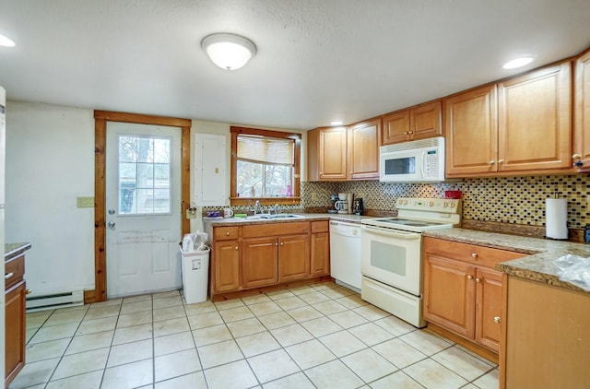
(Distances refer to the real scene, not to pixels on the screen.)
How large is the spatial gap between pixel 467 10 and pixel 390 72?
743mm

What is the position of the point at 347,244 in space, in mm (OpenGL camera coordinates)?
(630, -608, -3367)

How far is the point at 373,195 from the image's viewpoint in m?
3.77

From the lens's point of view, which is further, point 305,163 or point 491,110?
point 305,163

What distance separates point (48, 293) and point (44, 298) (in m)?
0.05

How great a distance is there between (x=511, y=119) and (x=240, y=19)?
209 centimetres

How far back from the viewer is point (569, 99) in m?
1.84

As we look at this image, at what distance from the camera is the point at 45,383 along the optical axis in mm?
1757

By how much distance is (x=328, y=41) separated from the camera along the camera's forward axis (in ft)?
5.40

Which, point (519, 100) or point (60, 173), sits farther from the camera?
point (60, 173)

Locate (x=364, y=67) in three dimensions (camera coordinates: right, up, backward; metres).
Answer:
(0.50, 0.92, -2.02)

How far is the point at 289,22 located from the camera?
4.81 feet

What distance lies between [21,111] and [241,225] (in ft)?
8.00

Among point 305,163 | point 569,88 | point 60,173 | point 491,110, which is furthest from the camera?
point 305,163

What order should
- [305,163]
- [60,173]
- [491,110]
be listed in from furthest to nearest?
[305,163]
[60,173]
[491,110]

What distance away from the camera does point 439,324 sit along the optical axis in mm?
2312

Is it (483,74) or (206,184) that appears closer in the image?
(483,74)

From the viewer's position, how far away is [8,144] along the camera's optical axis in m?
2.74

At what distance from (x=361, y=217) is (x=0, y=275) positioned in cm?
320

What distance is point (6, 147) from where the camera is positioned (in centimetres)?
271

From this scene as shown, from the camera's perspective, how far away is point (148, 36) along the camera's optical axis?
62.7 inches

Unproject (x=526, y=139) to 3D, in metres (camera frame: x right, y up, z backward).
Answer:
(1.71, 0.40, -2.05)

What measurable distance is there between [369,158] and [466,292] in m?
1.84
